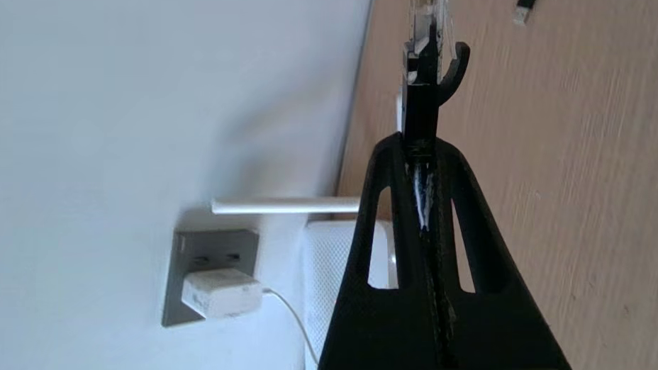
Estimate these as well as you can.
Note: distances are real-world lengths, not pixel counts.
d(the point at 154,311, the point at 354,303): 38.9 centimeters.
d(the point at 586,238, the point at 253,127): 31.1 centimeters.
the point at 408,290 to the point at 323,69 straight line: 44.2 centimeters.
